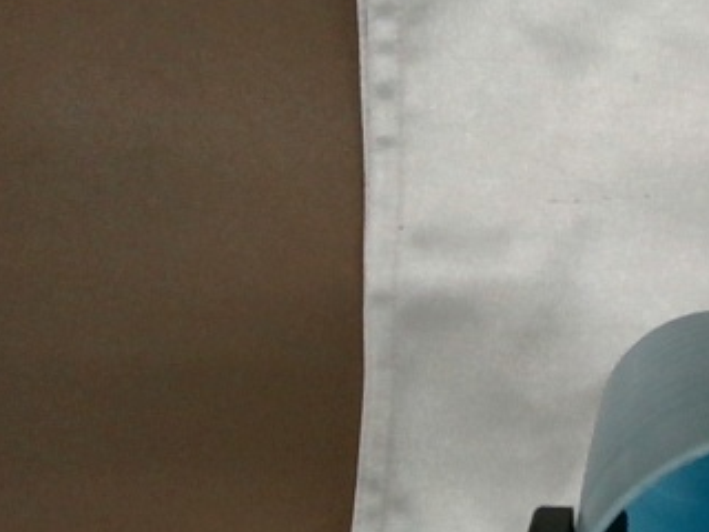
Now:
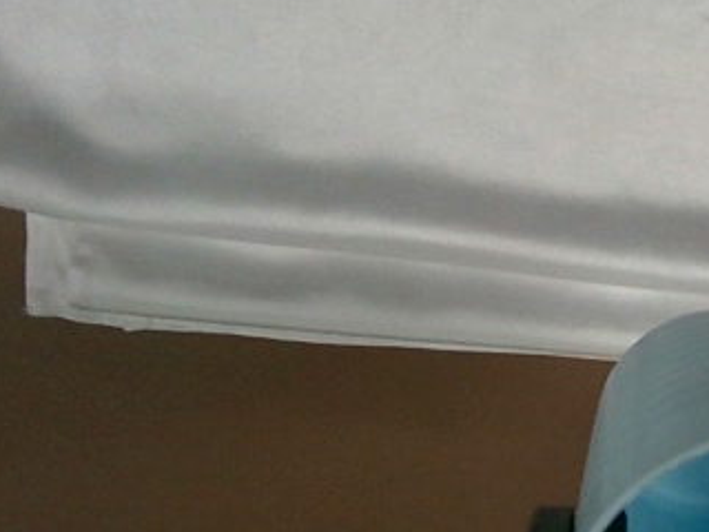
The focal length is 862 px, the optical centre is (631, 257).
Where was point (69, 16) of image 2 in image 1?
[507, 454]
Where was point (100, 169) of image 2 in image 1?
out of view
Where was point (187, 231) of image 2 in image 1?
out of view
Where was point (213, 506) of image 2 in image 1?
out of view
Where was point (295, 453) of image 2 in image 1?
out of view
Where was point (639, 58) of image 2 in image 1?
out of view
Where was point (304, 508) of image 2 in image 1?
out of view
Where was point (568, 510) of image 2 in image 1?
on the gripper
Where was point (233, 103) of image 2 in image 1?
out of view
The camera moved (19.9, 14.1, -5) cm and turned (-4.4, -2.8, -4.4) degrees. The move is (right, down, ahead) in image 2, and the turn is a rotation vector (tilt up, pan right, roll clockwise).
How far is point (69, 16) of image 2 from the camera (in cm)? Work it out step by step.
Match in image 1: (507, 454)
Lens distortion: too large to triangulate
Depth by eye ≈ 35.1 cm
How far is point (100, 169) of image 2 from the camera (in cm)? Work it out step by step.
Match in image 1: out of view, so can't triangulate
Depth by eye ≈ 35.5 cm
